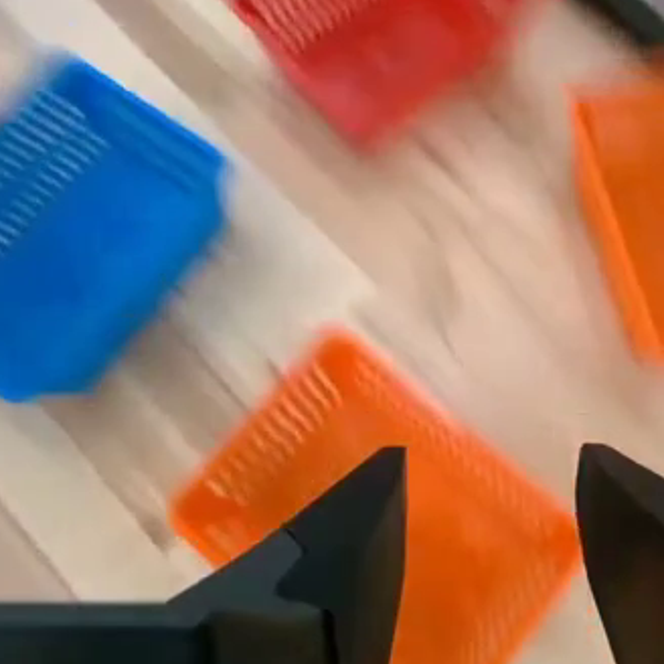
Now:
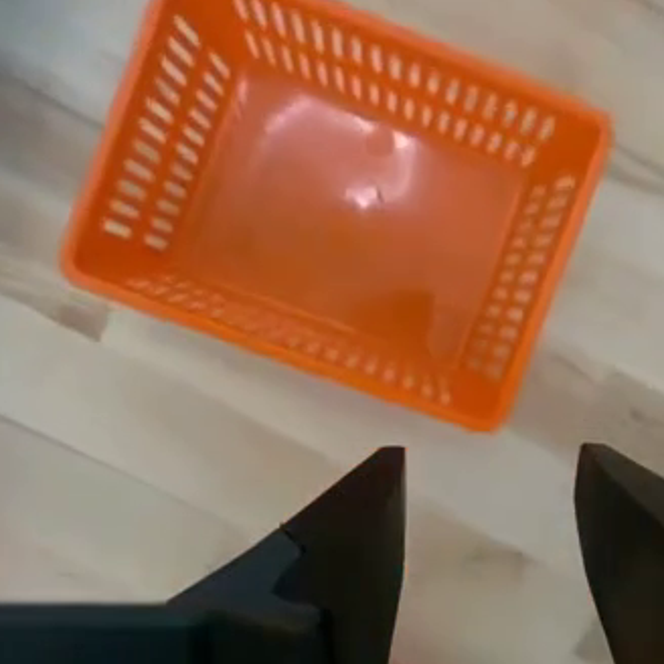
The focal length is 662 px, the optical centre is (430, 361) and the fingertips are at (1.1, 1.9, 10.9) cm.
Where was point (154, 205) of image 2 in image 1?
[251, 473]
